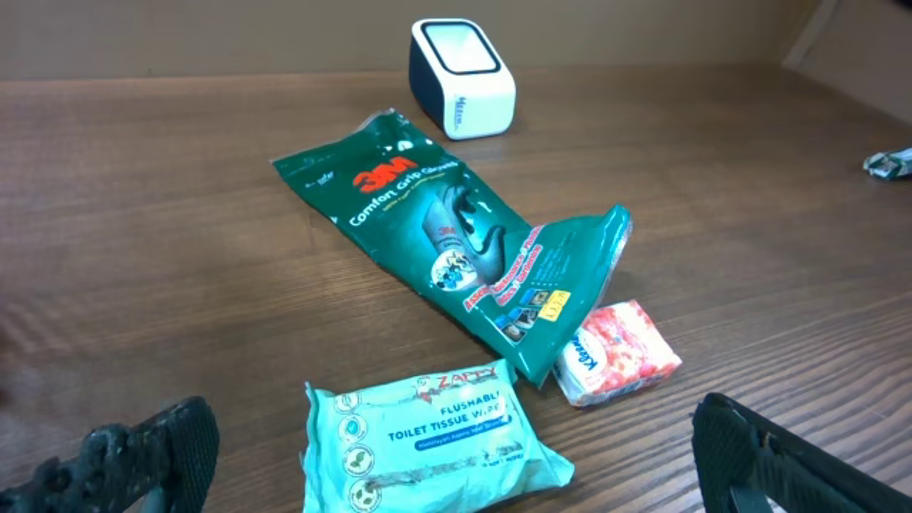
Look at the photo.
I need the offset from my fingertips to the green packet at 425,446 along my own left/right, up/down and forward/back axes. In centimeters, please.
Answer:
left: 1.4 centimeters, then down: 10.6 centimeters, then forward: 8.8 centimeters
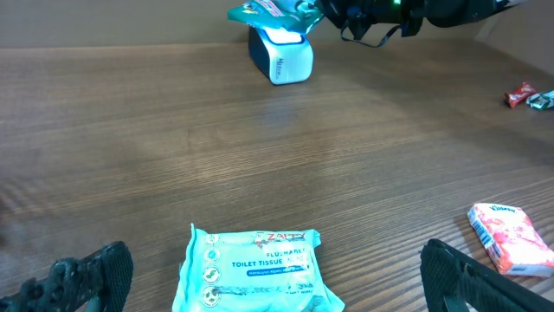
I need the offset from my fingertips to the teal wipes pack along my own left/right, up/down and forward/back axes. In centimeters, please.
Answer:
left: 2.2 centimeters, then down: 10.5 centimeters, then forward: 8.6 centimeters
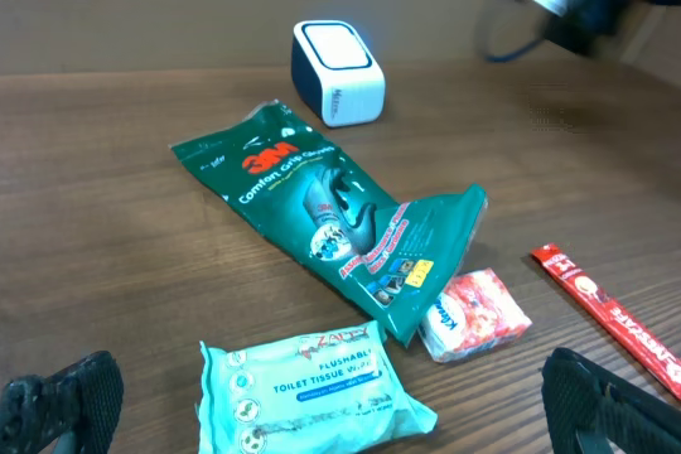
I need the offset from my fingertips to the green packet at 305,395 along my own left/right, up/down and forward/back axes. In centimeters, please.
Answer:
left: 1.5 centimeters, then down: 10.8 centimeters, then forward: 8.9 centimeters
